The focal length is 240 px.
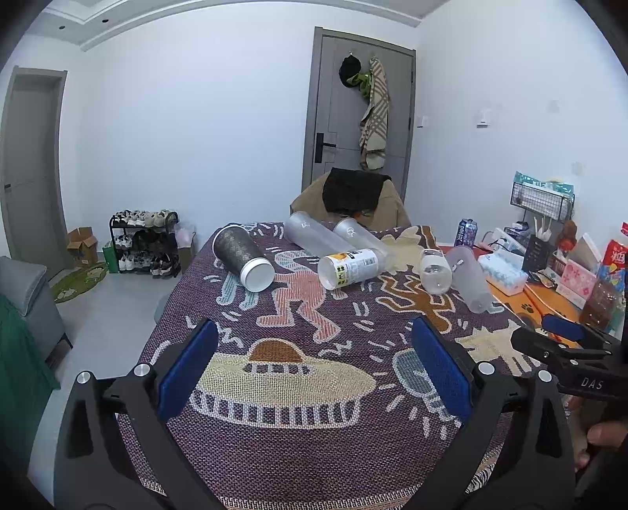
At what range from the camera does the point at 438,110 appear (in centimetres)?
136.7

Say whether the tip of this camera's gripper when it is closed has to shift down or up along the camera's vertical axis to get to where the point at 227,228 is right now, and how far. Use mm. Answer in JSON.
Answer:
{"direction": "up", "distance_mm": 82}

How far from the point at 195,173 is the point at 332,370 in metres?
1.867

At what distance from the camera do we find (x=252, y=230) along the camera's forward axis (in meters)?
0.636

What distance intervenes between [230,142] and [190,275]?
5.115ft

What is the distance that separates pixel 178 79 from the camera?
52.20 inches

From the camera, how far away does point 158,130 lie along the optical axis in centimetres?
146.8

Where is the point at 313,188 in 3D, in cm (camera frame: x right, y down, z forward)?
(-0.4, -32.7, 123.1)

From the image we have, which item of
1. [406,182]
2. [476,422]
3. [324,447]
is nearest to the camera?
[476,422]

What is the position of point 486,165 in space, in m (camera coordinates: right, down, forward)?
(0.951, -0.473, 1.017)

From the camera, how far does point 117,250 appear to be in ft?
5.341

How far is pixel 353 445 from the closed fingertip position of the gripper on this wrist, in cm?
16.9

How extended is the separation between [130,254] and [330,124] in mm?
2013

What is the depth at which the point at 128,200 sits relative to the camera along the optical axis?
1.635 m

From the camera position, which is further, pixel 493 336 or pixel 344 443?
pixel 493 336

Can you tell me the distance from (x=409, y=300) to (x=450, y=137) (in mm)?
1426

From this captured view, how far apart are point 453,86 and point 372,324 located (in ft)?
5.492

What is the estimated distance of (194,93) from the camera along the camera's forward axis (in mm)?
1412

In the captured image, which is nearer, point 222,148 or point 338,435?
point 338,435

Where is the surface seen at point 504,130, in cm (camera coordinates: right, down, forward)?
(98.2, -62.3, 83.1)

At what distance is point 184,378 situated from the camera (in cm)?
7.2

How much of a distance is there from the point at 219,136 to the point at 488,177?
183.7 centimetres

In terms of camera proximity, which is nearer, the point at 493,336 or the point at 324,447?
the point at 324,447

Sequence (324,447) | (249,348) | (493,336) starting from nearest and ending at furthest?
(324,447) → (249,348) → (493,336)

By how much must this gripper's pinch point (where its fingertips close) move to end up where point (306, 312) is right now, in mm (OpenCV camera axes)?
(-12, 63, 252)

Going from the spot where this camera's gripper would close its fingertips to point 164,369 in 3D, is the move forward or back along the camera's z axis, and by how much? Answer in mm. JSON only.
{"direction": "back", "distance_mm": 64}

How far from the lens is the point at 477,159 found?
3.578 feet
